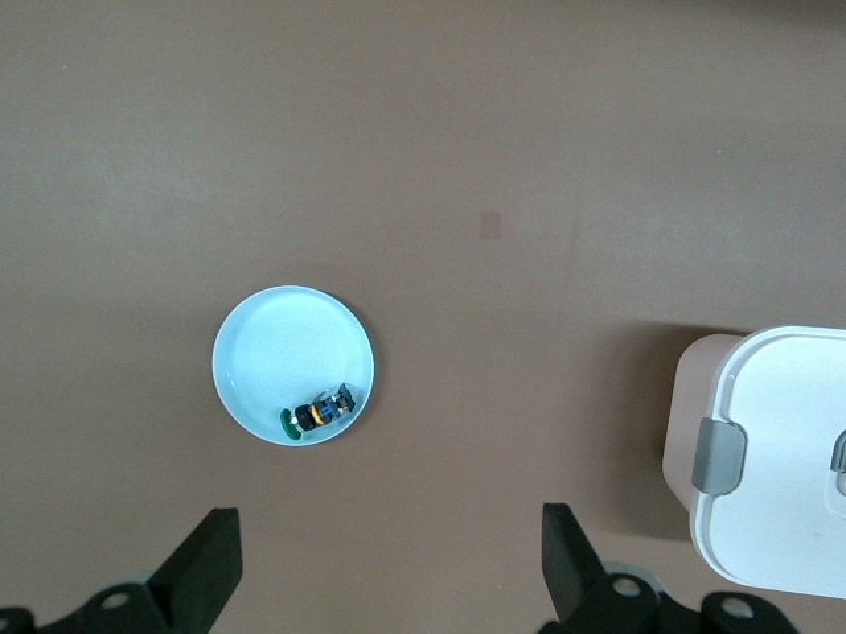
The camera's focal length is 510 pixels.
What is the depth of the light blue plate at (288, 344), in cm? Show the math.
Actual span ≈ 18.3 cm
Edge pixels: (213, 365), (373, 365)
Apparent span = 373 − 213 = 160 px
Distance from the camera = focal length × actual span ÷ apparent span = 510 × 18.3 ÷ 160 = 58.3 cm
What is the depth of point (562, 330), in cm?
58.1
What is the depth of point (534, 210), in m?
0.567
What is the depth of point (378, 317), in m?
0.586
